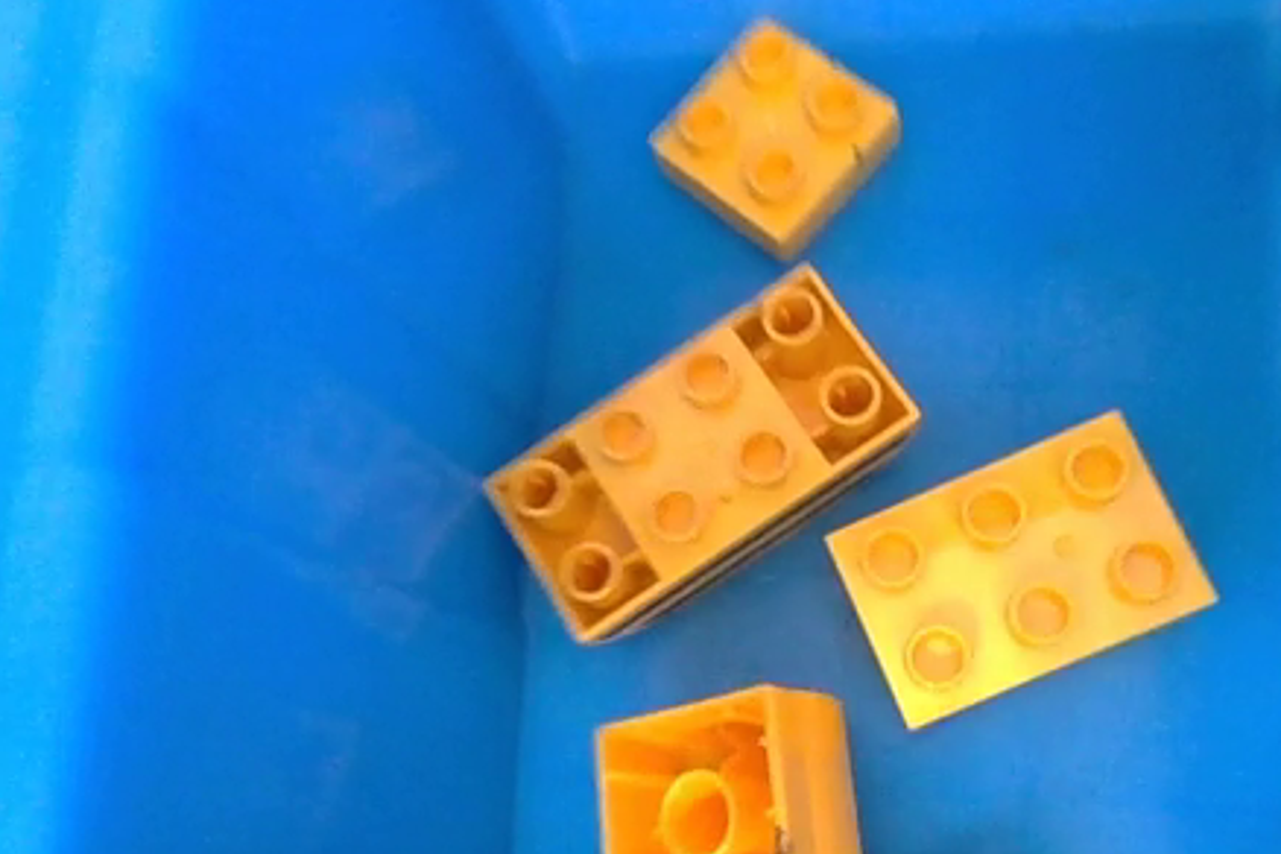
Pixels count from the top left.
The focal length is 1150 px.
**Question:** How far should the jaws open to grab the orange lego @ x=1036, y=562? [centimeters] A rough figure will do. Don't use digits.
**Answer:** Three centimetres

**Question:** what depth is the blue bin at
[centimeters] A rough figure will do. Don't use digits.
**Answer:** Eleven centimetres

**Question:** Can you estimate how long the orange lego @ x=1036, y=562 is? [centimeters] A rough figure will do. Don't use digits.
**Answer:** Five centimetres

